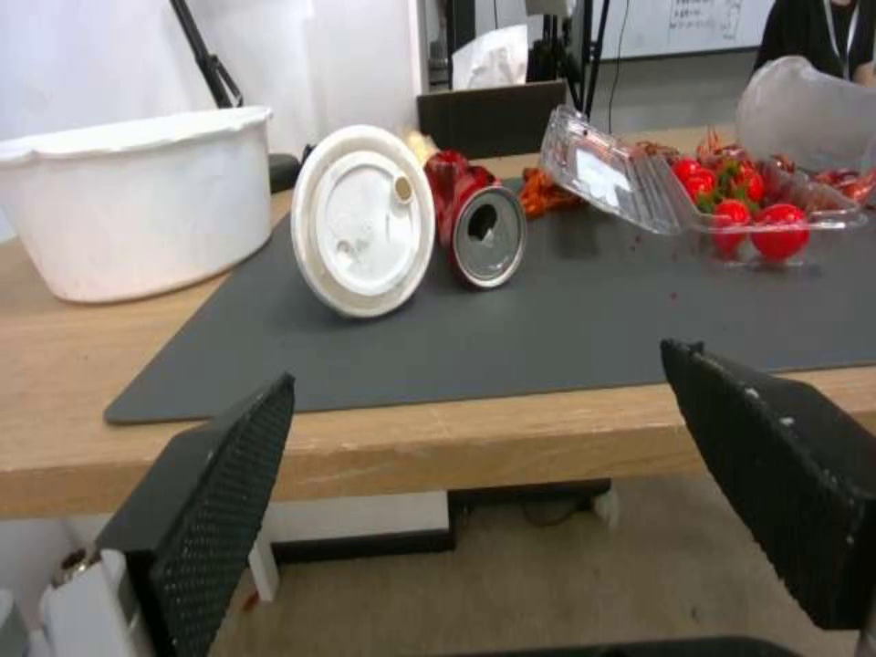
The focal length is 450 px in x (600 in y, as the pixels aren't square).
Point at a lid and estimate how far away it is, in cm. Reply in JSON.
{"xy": [363, 211], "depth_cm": 26.6}
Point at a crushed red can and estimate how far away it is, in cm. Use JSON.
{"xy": [479, 215], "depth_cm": 30.0}
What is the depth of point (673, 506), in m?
1.191
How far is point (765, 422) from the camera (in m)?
0.080
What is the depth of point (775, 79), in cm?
49.0
